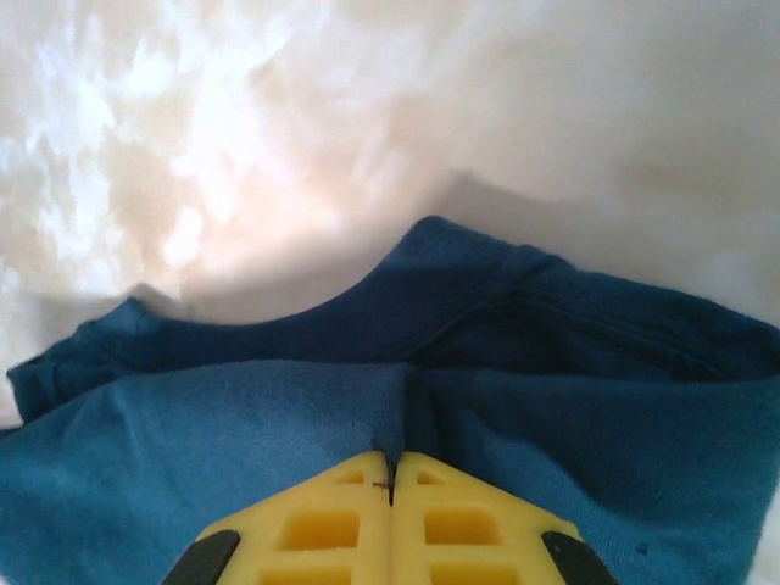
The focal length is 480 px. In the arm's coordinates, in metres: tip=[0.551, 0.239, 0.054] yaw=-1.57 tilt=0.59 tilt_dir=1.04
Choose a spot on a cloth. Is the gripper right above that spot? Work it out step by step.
Cloth: pixel (613, 401)
Where the gripper would land: (437, 437)
Error right in the picture ≈ 0.036 m
Error up in the picture ≈ 0.012 m
Picture right, in the arm's axes = (cos(yaw), sin(yaw)) = (cos(-1.57), sin(-1.57)) = (0.001, -1.000)
Picture up, in the arm's axes = (-sin(yaw), cos(yaw)) = (1.000, 0.001)
Move = error right × picture right + error up × picture up = 0.036 × (0.001, -1.000) + 0.012 × (1.000, 0.001) = (0.012, -0.036) m
Goal = tip + move = (0.551, 0.239) + (0.012, -0.036) = (0.563, 0.203) m
Distance to move = √(0.012² + (-0.036)²) = 0.038 m
Lined up (within 0.02 m)? 0.038 ≥ 0.02, so no
